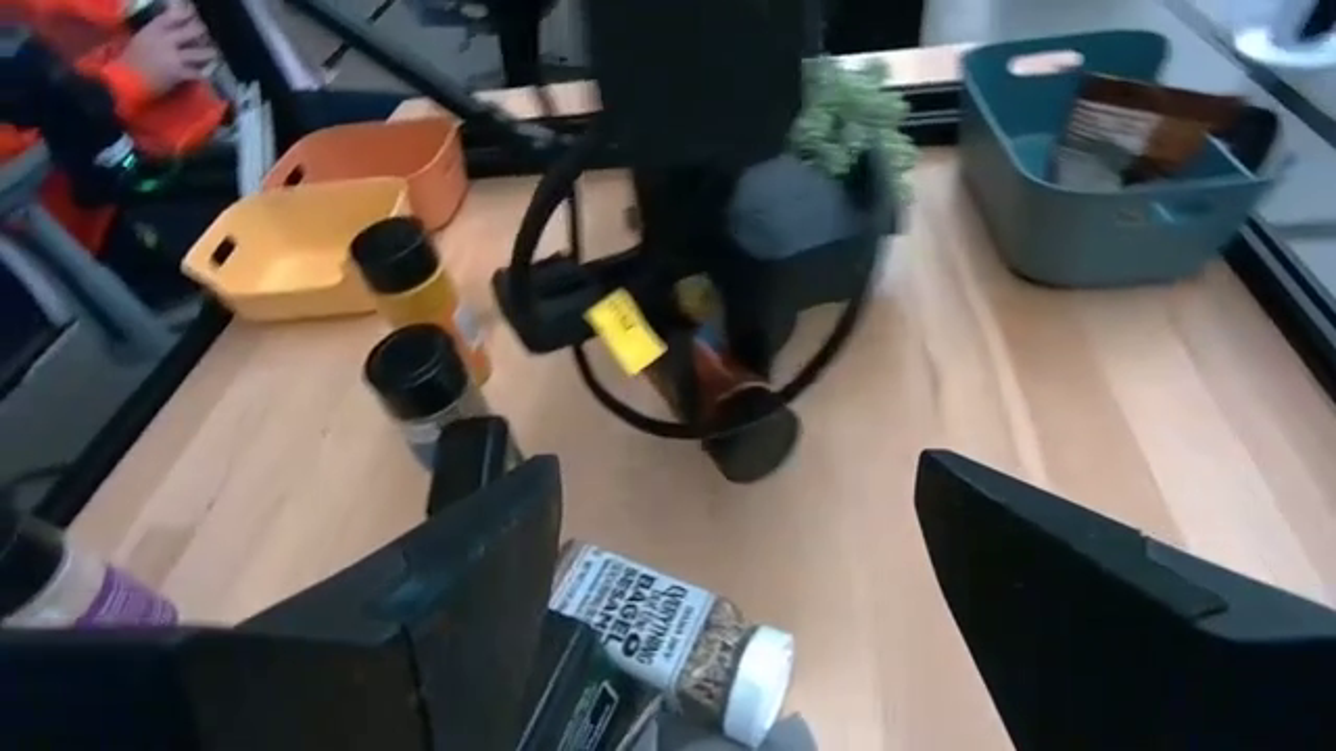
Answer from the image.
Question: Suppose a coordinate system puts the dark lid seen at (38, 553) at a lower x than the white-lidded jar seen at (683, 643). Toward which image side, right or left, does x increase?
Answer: right

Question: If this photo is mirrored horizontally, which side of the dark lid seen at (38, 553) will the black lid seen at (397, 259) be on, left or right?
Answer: left

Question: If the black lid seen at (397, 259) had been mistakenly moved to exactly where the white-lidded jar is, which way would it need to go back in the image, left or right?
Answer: left

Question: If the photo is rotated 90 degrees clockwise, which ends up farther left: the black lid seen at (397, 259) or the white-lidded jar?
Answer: the white-lidded jar

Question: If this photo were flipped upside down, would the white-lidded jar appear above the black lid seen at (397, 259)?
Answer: yes

